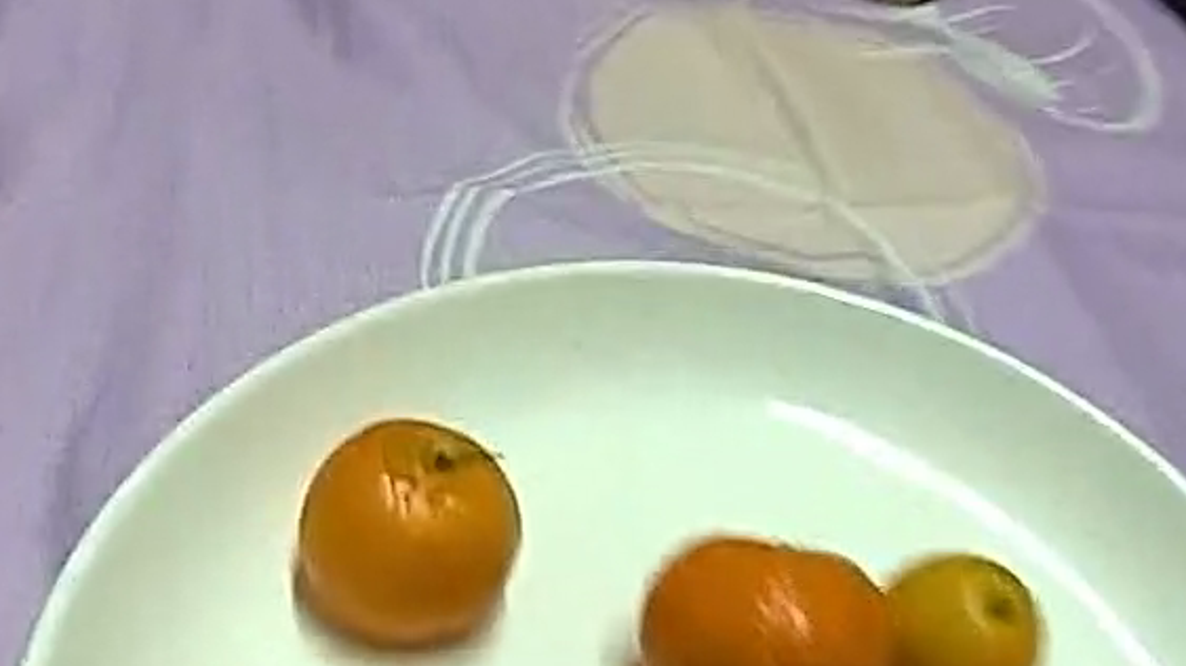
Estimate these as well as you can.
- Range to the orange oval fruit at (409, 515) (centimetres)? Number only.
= 22.3
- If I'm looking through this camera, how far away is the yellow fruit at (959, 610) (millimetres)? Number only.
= 223
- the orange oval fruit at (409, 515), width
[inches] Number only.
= 1.5
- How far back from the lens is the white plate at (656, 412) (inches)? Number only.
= 11.0
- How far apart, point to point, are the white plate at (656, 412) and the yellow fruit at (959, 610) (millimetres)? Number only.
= 85
